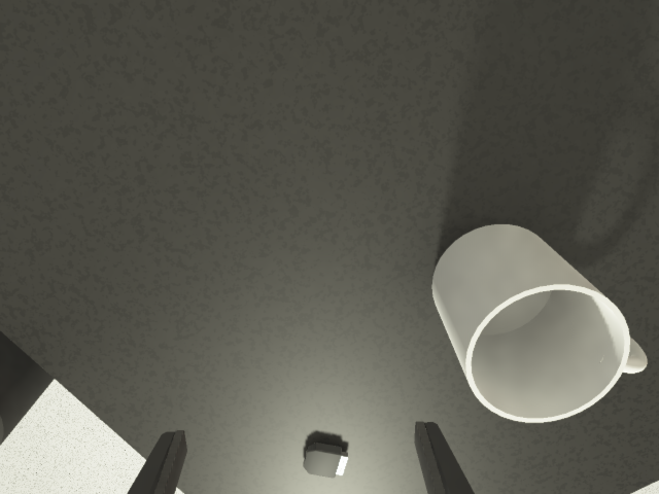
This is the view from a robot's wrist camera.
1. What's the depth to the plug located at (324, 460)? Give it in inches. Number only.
16.3
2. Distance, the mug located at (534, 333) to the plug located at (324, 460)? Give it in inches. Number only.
7.7
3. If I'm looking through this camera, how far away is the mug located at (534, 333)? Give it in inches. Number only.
14.2
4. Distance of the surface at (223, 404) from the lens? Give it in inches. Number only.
15.9
